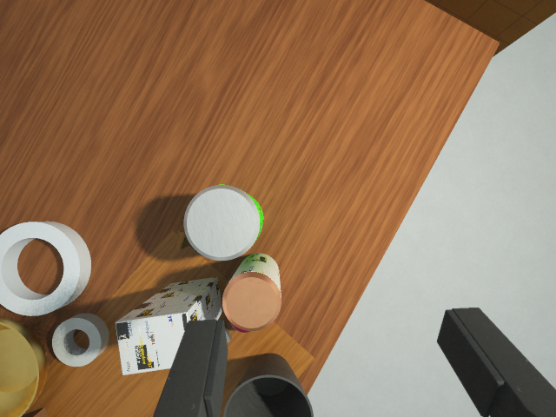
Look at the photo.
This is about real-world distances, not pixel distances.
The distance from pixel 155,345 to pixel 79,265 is 7.5 inches.
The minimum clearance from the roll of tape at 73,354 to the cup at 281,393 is 7.0 inches.
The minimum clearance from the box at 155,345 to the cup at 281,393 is 2.2 inches.
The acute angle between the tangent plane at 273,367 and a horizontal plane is 79 degrees.
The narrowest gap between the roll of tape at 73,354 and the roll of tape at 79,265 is 0.7 inches.
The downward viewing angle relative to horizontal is 89 degrees.
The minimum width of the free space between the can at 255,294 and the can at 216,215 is 0.5 inches.
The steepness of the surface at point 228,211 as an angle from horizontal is 0 degrees.
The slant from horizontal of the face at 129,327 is 0 degrees.
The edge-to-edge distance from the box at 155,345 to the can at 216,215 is 1.6 inches.
